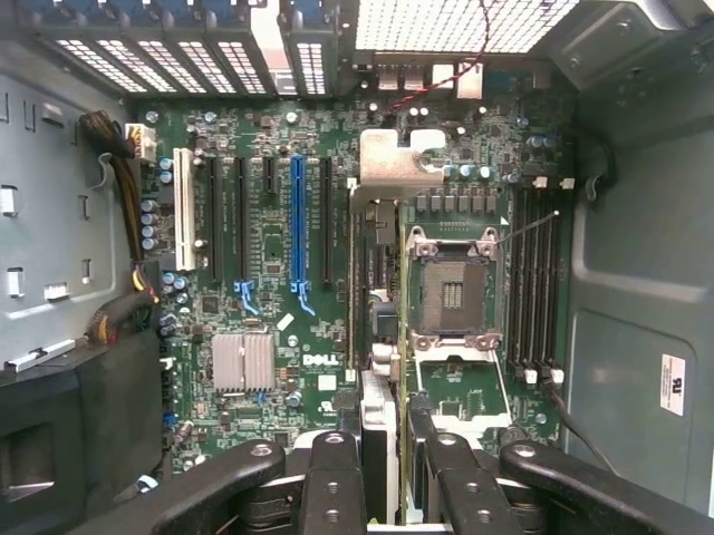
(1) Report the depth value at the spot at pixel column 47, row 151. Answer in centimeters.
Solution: 22.8
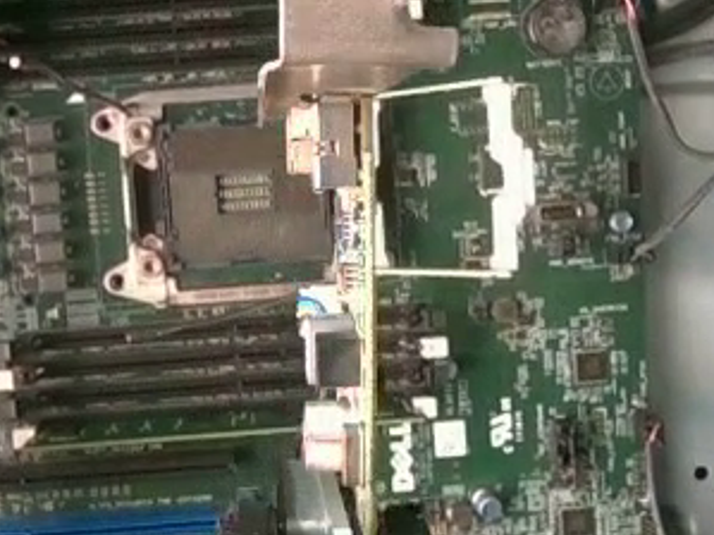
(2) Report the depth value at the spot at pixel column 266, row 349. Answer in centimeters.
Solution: 33.3
